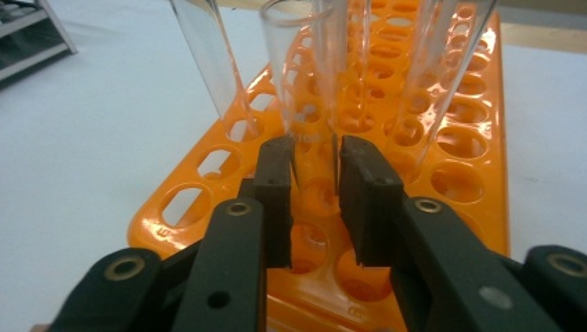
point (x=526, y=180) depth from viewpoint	6.8 in
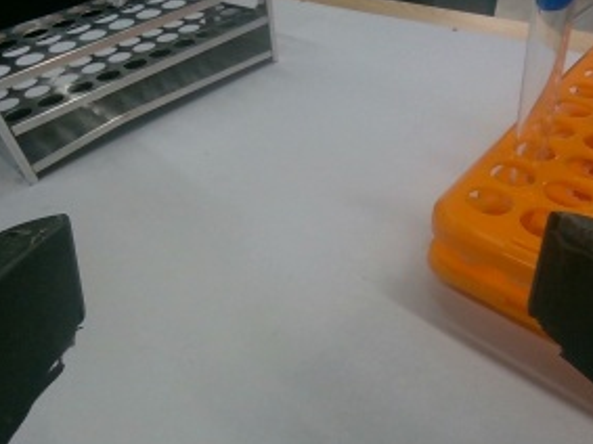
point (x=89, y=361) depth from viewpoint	8.0 in
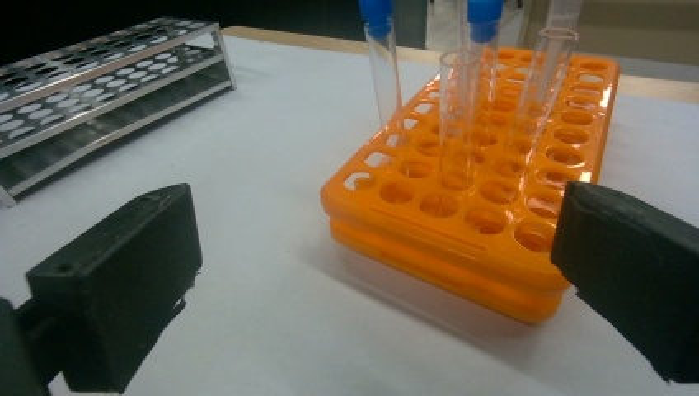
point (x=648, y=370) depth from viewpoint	6.0 in
